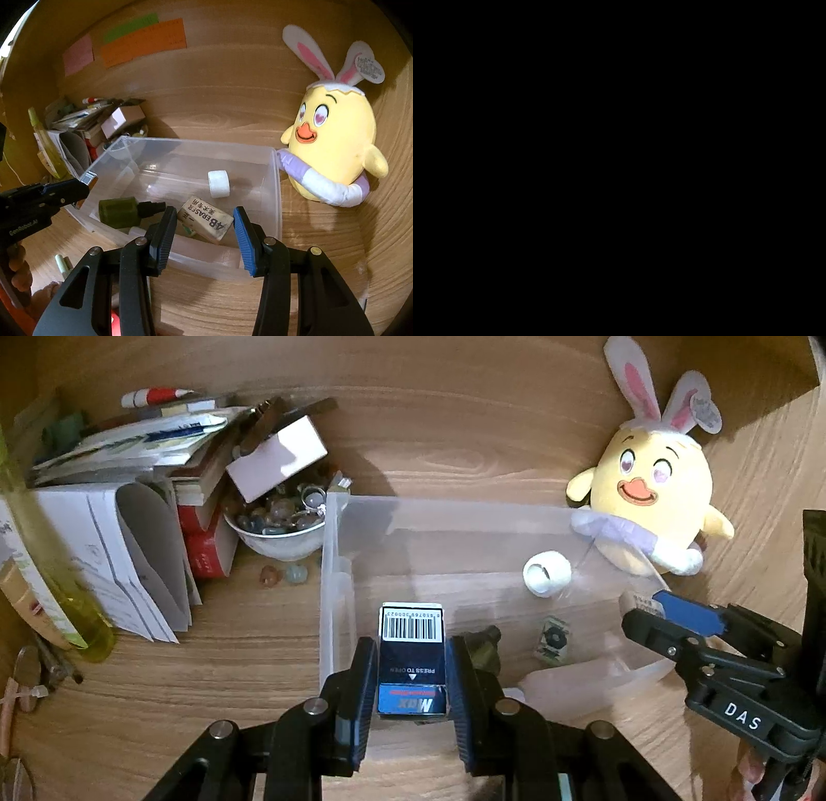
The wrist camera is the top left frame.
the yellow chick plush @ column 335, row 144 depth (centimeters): 13.3
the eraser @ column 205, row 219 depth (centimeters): 11.3
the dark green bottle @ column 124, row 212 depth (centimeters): 17.7
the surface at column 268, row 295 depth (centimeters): 4.1
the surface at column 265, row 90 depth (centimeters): 24.5
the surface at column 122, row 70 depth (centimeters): 26.4
